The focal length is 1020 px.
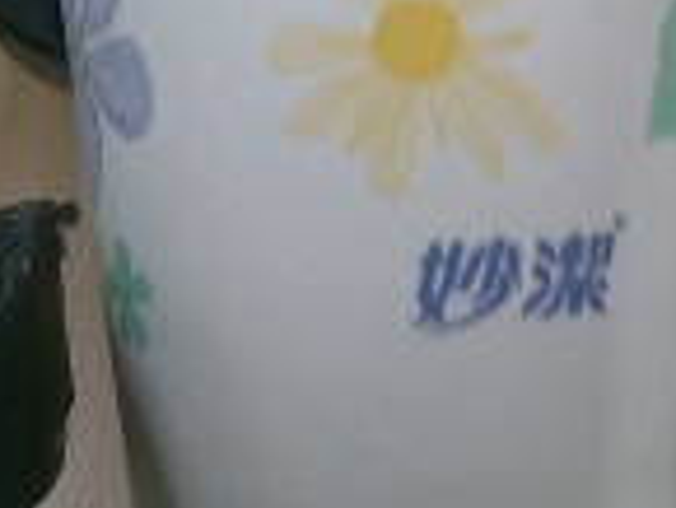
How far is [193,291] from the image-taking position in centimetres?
9.1

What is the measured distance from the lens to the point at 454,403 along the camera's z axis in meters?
0.09

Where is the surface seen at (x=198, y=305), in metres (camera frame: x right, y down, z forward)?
(-0.012, 0.004, 0.091)

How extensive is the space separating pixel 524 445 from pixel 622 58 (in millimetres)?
35

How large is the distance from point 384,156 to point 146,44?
0.02 m

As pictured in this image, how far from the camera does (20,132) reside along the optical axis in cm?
28.6

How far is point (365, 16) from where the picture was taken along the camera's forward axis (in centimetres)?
8.5

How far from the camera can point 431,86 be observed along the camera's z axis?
85 mm

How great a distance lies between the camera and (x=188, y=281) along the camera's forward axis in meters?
0.09

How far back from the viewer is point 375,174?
0.09 meters

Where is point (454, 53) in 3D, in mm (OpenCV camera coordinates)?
(10, -17, 86)

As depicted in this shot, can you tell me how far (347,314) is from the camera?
0.09 meters

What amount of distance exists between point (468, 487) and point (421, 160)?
0.096 ft

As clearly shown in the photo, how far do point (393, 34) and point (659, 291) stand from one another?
3.3cm

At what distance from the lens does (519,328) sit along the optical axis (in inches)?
3.45

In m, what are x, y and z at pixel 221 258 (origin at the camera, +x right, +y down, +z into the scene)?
(-0.010, 0.000, 0.089)

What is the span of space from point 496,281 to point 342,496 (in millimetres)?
24
